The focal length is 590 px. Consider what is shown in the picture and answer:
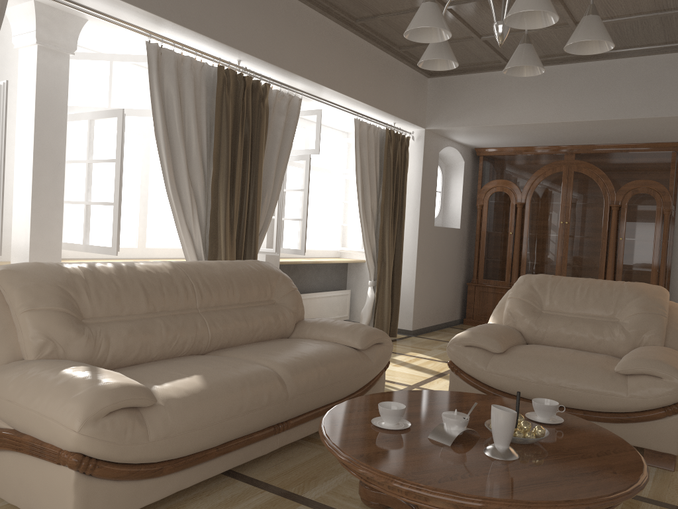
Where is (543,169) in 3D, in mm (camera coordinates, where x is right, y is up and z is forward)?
(2504, 1031, 7174)

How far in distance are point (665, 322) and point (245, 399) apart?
258 centimetres

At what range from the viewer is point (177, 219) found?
3.91 meters

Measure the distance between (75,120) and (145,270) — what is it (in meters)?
1.61

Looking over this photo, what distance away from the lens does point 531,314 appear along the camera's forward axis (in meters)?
3.88

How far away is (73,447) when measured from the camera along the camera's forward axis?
1.85 m

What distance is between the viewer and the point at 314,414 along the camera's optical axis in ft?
9.64

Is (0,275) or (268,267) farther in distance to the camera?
(268,267)

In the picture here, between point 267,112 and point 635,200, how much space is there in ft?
14.7

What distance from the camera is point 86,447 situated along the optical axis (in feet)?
6.10

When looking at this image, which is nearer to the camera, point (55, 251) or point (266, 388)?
point (266, 388)

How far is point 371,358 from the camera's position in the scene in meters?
3.38

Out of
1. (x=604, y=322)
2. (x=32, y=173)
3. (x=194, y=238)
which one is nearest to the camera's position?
(x=32, y=173)

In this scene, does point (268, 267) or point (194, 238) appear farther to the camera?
point (194, 238)

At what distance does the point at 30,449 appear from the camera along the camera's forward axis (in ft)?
6.46

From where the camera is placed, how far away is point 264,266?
3.67m

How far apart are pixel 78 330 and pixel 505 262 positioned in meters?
5.96

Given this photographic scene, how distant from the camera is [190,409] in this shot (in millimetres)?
2225

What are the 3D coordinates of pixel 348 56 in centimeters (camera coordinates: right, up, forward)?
(8, 172, 511)

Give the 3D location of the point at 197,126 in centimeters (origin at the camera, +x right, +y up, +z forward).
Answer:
(-95, 86, 395)

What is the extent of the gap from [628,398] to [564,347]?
73cm

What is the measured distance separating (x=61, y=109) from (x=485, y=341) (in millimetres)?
2904

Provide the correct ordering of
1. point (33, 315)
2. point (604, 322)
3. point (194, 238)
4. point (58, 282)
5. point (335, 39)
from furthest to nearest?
point (335, 39) → point (194, 238) → point (604, 322) → point (58, 282) → point (33, 315)
